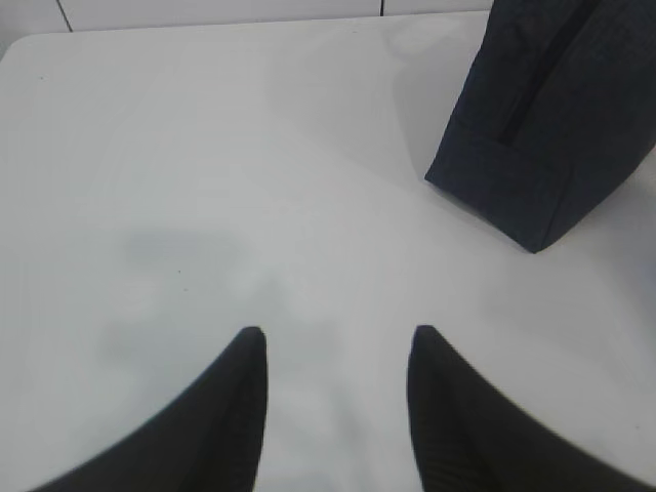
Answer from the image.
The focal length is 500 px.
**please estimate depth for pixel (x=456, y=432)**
Close to 80 mm.

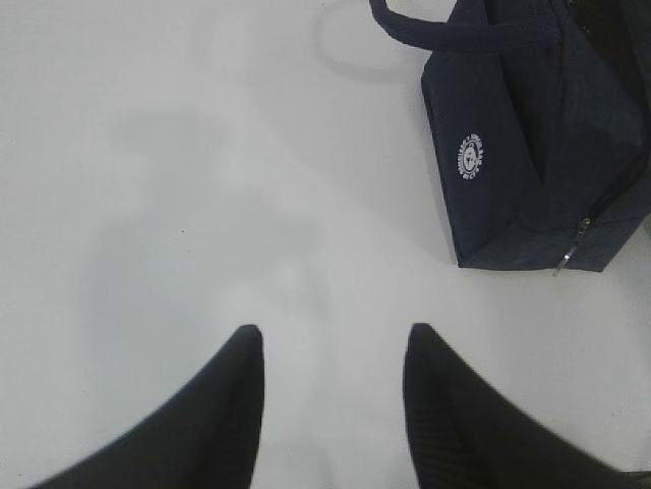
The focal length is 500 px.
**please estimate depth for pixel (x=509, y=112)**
Close to 338 mm.

